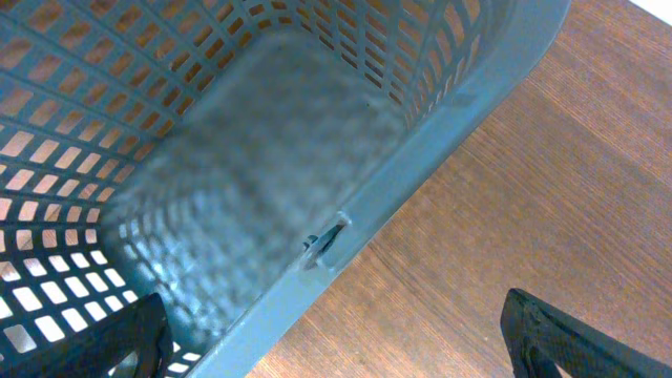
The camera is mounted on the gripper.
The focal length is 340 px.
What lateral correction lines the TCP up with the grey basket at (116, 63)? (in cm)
left by 19.1 cm
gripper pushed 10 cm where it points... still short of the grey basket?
yes
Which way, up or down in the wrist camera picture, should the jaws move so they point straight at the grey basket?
up
